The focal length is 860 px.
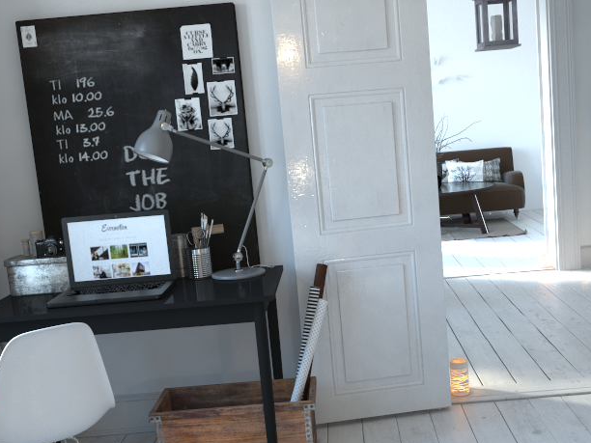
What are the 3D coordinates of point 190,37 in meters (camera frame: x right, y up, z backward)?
(-0.45, 0.80, -3.78)

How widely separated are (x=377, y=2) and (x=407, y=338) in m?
1.48

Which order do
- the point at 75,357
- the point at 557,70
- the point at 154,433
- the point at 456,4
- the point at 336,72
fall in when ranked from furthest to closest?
the point at 456,4, the point at 557,70, the point at 154,433, the point at 336,72, the point at 75,357

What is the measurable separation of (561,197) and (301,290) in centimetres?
372

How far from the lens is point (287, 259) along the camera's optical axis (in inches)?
155

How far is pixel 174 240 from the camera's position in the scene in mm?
3713

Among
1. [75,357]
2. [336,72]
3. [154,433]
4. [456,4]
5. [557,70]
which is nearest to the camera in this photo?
[75,357]

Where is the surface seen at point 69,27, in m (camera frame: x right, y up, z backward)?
(-0.98, 0.84, -3.80)

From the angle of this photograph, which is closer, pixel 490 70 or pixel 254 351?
pixel 254 351

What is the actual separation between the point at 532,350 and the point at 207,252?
211 centimetres

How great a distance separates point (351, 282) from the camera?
3.79m

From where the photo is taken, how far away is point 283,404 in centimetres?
337

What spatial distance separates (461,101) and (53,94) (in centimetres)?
761

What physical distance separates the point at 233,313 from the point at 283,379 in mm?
602

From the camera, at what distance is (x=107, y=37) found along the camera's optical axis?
149 inches

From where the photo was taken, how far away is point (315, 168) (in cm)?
372

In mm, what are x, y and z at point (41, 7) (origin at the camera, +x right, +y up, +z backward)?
(-1111, 935, -3844)

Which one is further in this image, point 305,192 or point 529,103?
point 529,103

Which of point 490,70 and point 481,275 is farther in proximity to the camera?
point 490,70

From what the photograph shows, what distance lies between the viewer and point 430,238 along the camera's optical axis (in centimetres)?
381

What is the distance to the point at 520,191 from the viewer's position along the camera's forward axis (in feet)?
32.4

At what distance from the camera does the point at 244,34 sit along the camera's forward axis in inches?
150

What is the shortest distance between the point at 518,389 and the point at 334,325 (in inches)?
39.4
